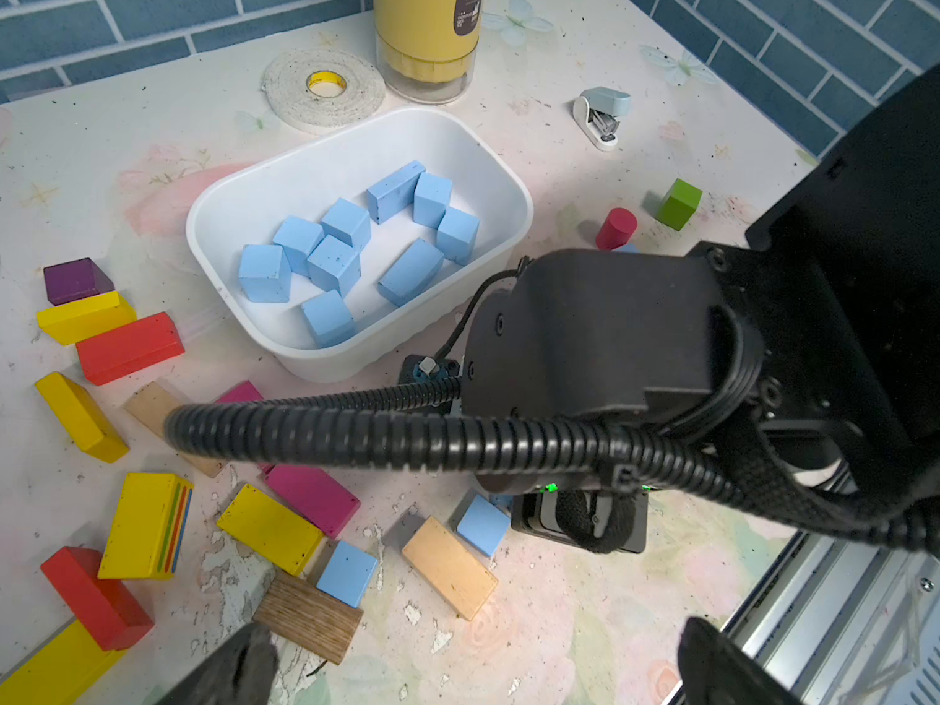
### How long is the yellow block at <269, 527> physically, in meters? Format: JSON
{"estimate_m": 0.063}

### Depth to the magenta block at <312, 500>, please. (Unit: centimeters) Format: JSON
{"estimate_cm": 27.9}

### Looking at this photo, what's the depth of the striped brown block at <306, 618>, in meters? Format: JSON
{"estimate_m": 0.252}

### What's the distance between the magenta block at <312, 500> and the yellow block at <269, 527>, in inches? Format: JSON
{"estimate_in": 1.1}

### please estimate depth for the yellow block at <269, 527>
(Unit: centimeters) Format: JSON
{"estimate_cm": 26.8}

